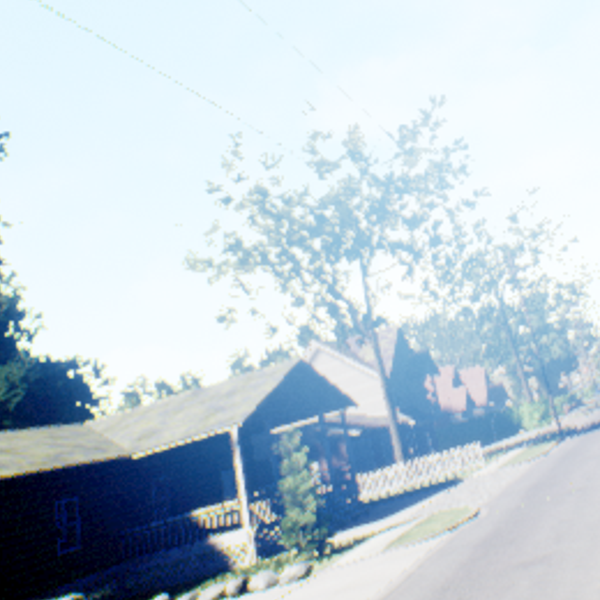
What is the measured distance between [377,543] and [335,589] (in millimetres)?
5294

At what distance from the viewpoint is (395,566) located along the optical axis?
1804cm

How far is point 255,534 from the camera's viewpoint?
28855mm

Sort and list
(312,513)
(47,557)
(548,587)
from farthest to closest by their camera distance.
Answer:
(47,557), (312,513), (548,587)

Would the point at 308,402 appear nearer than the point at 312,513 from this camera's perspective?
No

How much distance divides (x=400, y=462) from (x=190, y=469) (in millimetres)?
11919

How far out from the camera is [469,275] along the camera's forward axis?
6941 cm

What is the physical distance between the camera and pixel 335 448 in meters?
50.9

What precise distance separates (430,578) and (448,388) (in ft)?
204

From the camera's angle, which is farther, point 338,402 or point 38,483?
point 338,402

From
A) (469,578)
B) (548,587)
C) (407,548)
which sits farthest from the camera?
(407,548)

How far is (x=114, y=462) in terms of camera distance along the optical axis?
3123 cm

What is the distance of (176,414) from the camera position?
33.0 meters

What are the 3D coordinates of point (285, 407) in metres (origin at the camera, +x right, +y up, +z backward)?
(-0.21, -4.06, -32.81)

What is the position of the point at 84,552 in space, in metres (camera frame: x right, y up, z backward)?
(-6.52, -7.80, -29.10)

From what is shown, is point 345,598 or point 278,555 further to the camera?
point 278,555

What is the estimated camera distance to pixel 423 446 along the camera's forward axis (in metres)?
64.4

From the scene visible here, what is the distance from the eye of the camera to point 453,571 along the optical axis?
50.6 ft

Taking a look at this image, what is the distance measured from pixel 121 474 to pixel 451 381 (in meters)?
50.6

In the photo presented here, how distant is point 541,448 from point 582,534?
83.2ft

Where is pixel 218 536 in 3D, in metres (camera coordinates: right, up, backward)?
(-2.43, -8.12, -30.75)

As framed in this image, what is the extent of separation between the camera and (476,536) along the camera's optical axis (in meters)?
18.6

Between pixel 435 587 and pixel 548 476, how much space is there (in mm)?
13264
